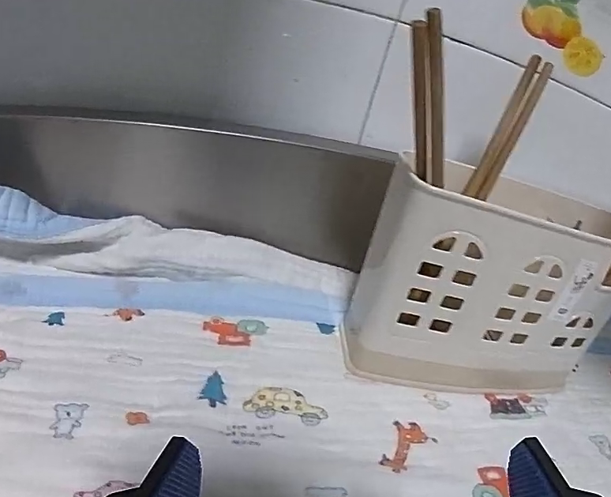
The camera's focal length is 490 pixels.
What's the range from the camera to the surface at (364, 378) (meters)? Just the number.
0.319
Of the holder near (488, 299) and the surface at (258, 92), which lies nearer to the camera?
holder near (488, 299)
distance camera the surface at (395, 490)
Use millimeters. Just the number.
243
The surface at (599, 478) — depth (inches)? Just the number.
10.7
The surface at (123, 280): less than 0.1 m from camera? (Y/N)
N.
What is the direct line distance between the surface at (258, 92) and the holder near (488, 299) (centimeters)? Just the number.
22.5
